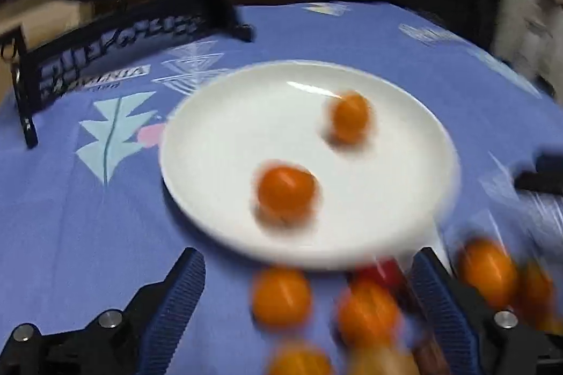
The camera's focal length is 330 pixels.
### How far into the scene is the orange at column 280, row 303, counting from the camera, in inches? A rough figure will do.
Approx. 7 in.

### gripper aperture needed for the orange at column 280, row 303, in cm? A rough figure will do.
Approx. 3 cm.

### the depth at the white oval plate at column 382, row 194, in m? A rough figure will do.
Approx. 0.27 m.

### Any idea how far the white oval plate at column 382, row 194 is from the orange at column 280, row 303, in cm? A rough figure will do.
Approx. 14 cm.

